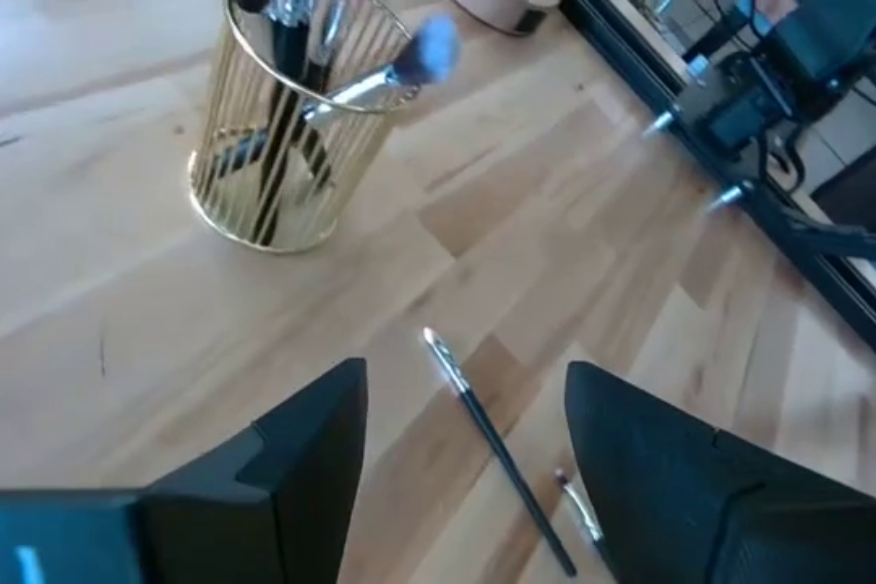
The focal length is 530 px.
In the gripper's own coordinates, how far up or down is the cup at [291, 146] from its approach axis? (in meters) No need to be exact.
Move 0.04 m up.
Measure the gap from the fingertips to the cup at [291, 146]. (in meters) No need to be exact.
I'd put it at 0.14 m.
